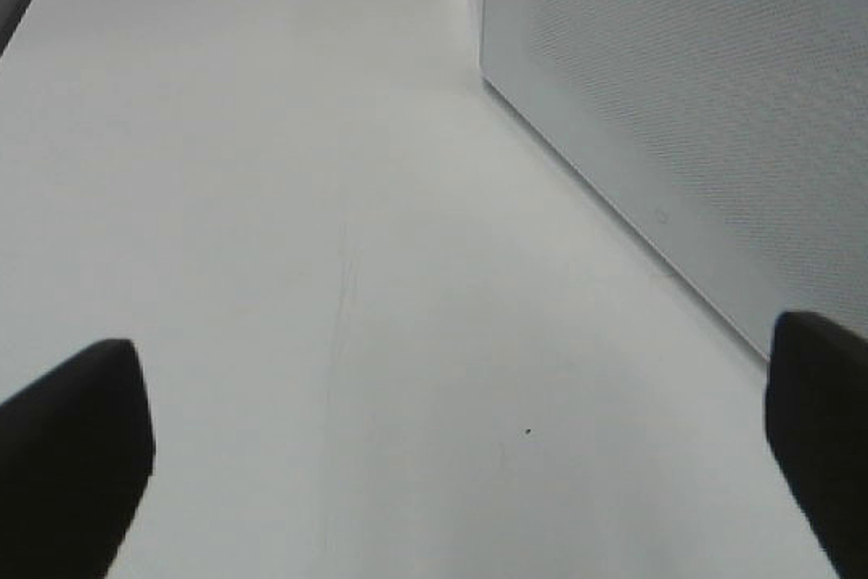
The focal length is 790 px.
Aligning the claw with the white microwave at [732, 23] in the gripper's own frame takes 114 millimeters right and 20 millimeters up.
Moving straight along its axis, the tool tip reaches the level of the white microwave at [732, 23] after 228 millimeters.
